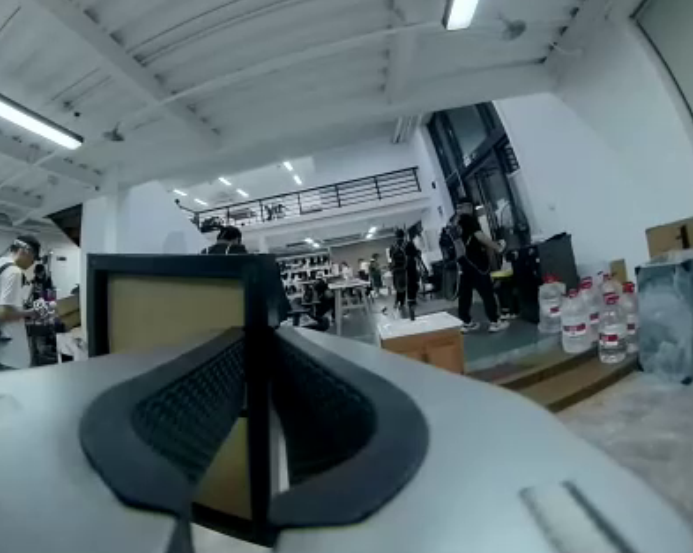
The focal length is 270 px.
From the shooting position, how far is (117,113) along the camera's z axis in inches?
57.30

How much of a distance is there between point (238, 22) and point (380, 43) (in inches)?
44.23

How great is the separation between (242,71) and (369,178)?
4306mm

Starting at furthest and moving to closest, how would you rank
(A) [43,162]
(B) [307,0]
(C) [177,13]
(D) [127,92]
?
(A) [43,162]
(D) [127,92]
(B) [307,0]
(C) [177,13]

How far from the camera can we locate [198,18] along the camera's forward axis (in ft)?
3.064

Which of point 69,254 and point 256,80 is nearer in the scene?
point 256,80

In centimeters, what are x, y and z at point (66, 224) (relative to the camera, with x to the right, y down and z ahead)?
(-454.8, -57.6, 279.8)

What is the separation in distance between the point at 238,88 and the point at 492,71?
2.642 metres

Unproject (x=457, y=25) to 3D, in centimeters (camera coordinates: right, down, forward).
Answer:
(80.8, -143.1, 119.8)

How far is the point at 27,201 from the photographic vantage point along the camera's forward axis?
2.094 metres

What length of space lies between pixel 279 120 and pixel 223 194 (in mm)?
2920

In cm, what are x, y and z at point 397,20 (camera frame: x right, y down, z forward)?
(48.8, -168.3, 134.6)

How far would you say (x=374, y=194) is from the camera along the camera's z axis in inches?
214.76

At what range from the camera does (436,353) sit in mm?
2091

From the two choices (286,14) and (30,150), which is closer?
(286,14)

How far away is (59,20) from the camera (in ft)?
1.309

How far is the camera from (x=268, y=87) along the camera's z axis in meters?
1.832

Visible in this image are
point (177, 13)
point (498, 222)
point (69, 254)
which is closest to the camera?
point (177, 13)

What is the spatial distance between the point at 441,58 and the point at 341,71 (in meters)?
0.986

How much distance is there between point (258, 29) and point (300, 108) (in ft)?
3.558

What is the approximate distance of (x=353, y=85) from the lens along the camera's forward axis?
2.103m

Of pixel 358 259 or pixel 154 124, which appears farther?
pixel 358 259

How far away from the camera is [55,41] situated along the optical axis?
544 millimetres
